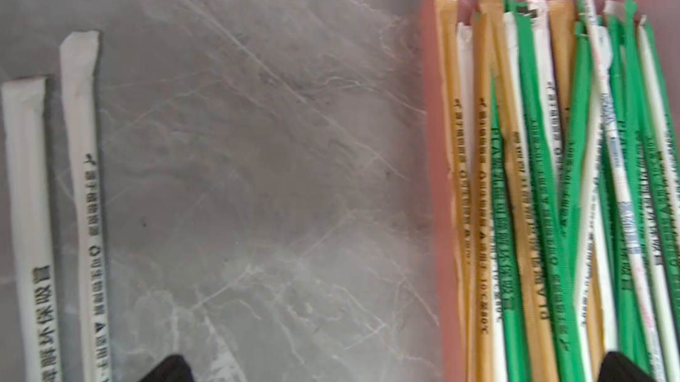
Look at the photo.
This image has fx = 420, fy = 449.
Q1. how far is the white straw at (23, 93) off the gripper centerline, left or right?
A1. 0.163 m left.

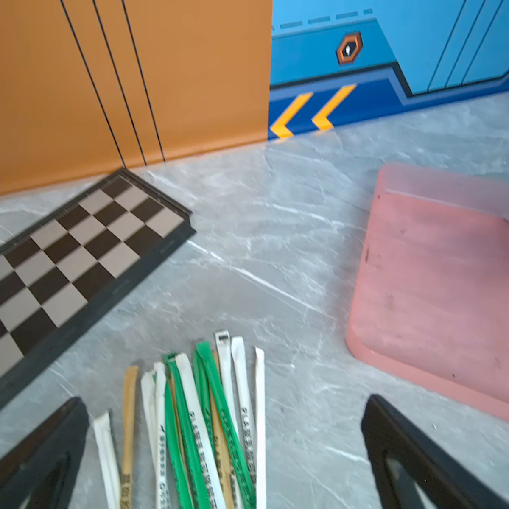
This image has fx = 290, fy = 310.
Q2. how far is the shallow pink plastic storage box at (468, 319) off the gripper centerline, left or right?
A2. 0.255 m right.

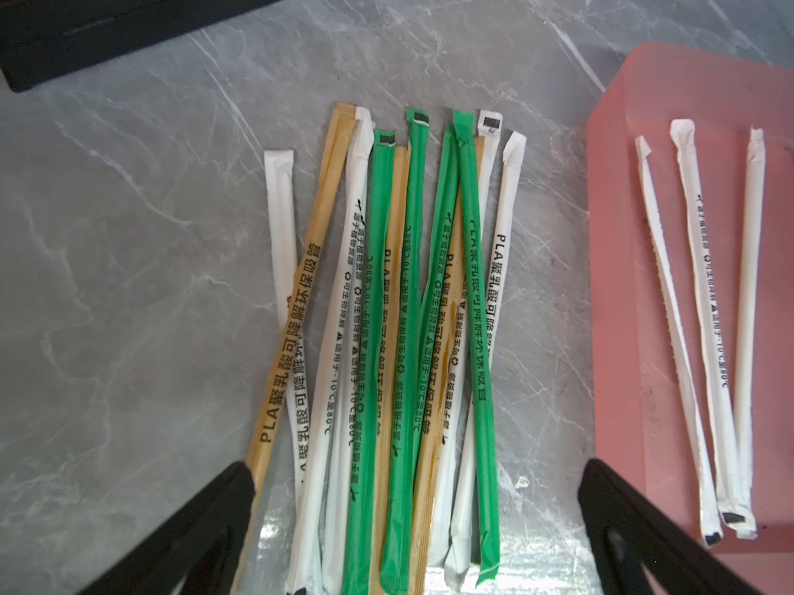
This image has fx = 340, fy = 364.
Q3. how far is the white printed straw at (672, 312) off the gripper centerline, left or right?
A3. 0.151 m right.

